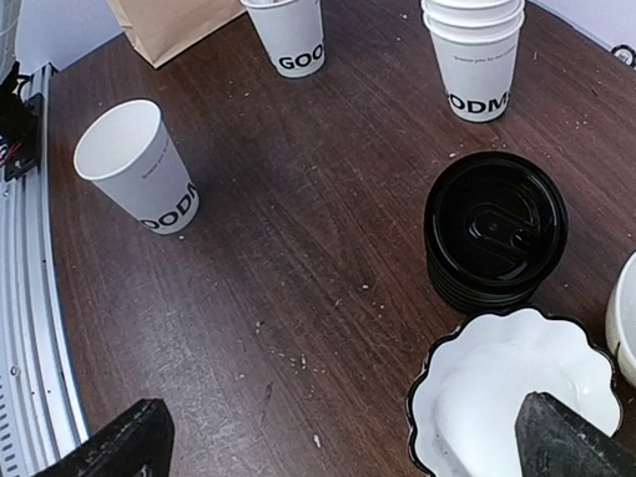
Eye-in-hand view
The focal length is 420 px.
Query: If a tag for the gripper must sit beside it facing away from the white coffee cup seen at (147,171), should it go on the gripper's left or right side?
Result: right
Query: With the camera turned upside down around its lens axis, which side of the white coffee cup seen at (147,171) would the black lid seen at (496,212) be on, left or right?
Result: left
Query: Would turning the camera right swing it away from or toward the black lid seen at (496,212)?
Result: toward
